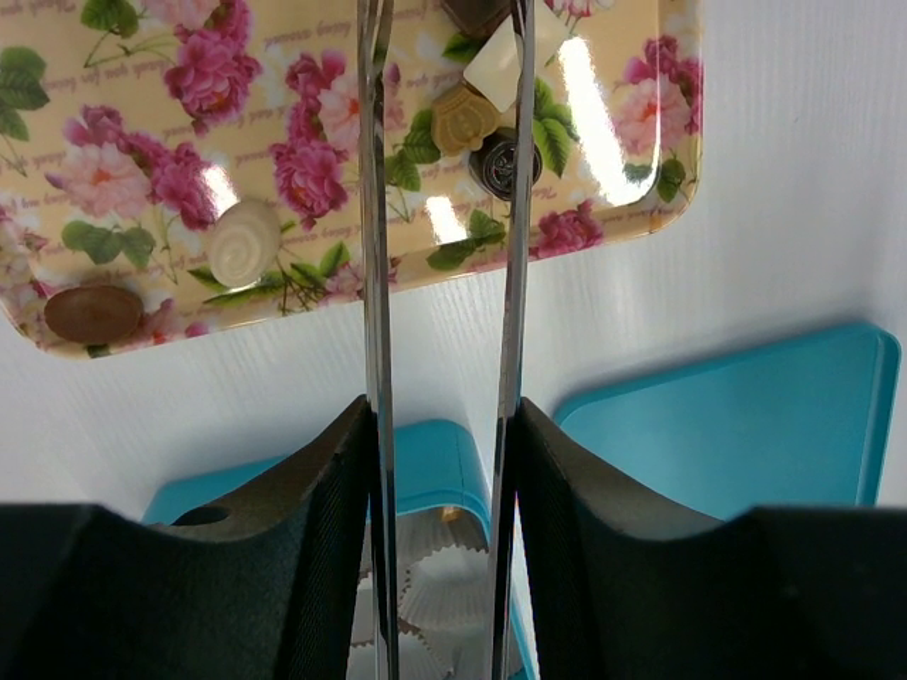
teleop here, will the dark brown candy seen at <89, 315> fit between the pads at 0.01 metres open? no
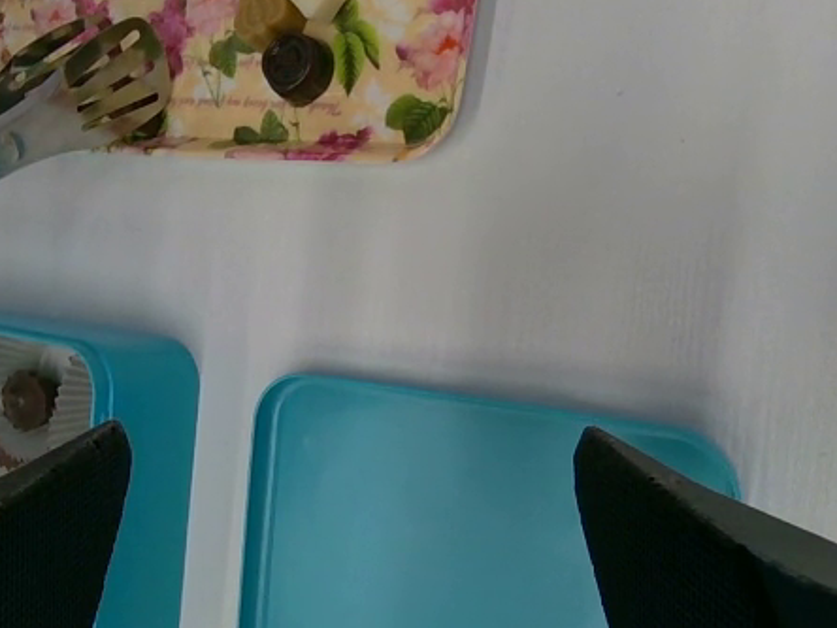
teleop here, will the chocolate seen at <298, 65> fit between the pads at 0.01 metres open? no
